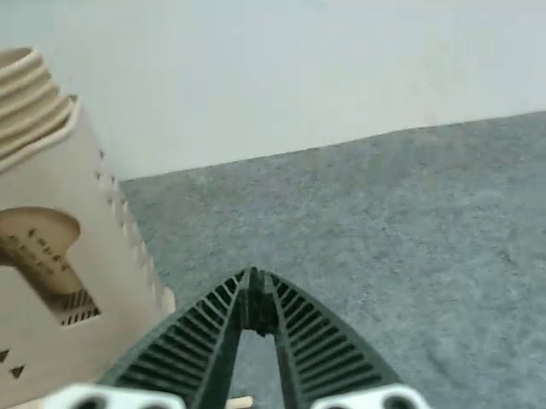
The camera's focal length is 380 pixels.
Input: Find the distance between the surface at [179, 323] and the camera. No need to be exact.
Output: It's about 10 cm away.
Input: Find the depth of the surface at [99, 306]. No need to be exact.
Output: 21 cm.
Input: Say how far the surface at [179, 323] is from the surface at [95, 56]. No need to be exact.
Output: Roughly 39 cm in a straight line.
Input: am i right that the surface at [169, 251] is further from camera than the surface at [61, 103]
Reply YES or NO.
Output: YES
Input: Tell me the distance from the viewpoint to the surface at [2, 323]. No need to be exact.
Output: Estimated at 20 cm.
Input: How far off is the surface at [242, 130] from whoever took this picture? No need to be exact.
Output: Looks like 45 cm.
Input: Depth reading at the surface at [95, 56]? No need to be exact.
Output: 40 cm or so.
